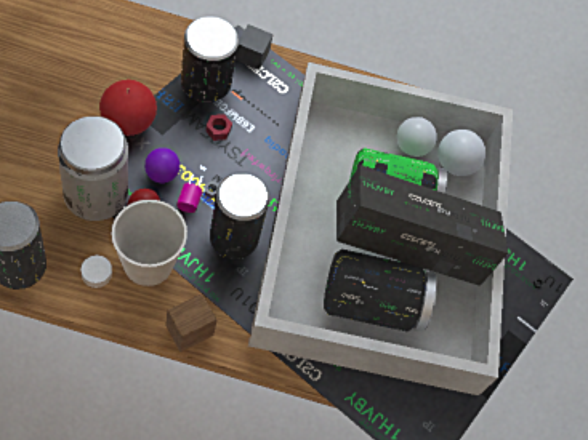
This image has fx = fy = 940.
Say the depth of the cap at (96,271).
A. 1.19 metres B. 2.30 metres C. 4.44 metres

A. 1.19 metres

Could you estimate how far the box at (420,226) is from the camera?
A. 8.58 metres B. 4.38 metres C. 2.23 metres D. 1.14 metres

D. 1.14 metres

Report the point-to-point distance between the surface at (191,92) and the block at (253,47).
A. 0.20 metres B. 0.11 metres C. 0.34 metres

B. 0.11 metres

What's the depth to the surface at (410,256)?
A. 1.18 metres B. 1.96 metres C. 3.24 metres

A. 1.18 metres

